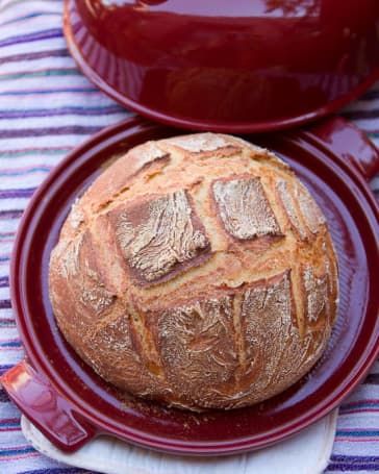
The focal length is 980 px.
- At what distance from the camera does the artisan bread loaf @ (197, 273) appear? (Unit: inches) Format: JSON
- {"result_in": 30.6}
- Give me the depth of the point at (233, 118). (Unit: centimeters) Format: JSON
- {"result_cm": 90.4}
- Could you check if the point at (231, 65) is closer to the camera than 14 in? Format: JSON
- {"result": false}
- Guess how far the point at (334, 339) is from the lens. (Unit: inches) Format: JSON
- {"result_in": 33.4}
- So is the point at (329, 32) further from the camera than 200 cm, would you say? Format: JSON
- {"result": false}
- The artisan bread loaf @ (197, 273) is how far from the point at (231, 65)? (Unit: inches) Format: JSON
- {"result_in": 8.2}
